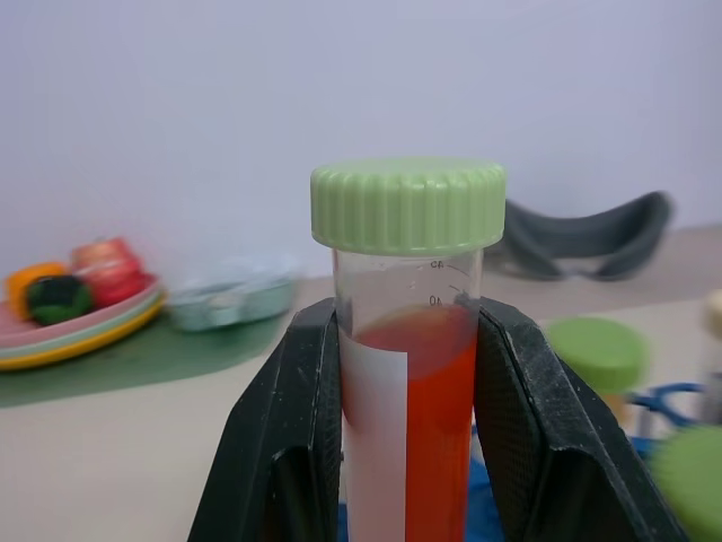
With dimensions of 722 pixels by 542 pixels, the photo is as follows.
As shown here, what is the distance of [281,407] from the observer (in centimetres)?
6.3

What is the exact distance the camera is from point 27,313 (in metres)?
0.463

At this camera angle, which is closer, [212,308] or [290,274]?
[212,308]

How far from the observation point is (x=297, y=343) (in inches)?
2.99

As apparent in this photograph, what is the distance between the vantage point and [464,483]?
0.091 metres

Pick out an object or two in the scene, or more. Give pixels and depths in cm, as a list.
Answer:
- red tube [406, 374]: 7.7 cm

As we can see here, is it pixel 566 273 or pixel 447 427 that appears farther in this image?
pixel 566 273

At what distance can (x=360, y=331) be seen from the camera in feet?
0.257

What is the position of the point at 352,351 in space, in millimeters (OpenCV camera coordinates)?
(-2, 14, 81)

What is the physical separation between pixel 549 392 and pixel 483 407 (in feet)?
0.069

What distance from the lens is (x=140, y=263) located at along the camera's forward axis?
1.835ft

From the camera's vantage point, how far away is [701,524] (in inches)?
3.70

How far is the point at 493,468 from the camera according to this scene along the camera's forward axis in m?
0.077

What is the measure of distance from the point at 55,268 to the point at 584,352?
0.581 m

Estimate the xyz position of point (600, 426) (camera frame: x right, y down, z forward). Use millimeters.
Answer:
(31, 21, 59)

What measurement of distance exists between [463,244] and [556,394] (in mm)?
25

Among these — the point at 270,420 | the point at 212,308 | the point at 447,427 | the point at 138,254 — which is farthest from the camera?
the point at 138,254

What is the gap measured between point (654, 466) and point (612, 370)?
0.048m
